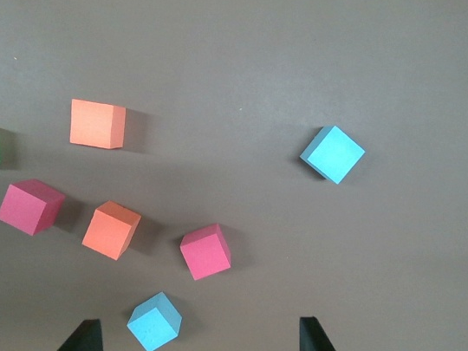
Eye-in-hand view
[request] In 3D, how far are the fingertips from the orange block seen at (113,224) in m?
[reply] 0.372 metres
